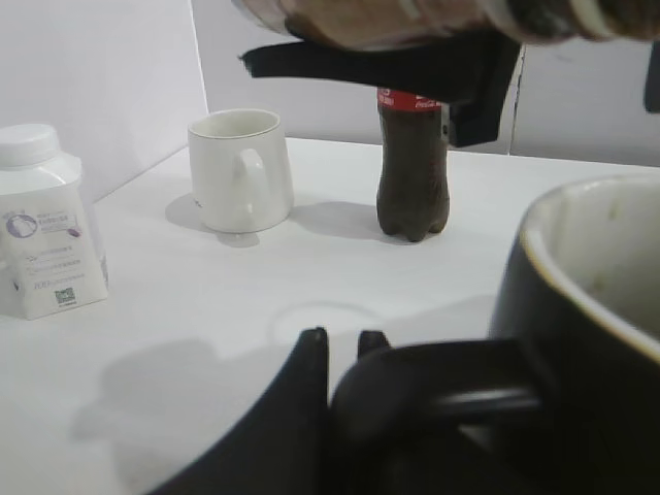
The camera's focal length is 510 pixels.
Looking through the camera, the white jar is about 33 cm away.
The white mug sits 41 cm from the camera.
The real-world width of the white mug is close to 9 cm.
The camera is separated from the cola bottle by 39 cm.
